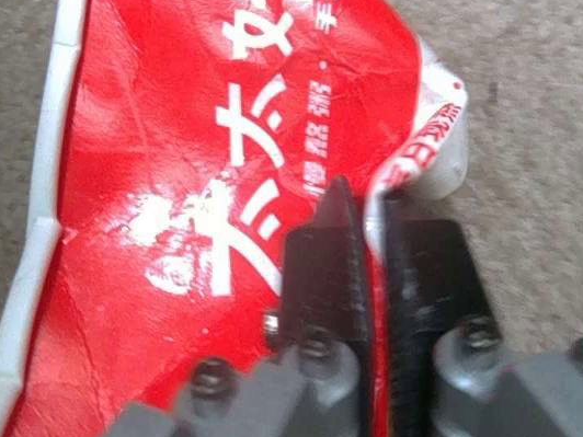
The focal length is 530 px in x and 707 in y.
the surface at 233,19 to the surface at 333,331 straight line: 9 cm.
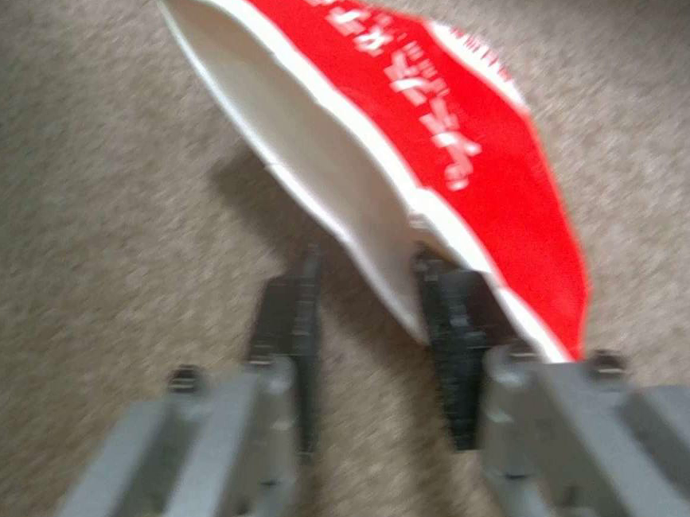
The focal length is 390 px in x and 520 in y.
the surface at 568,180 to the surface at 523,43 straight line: 9 cm.
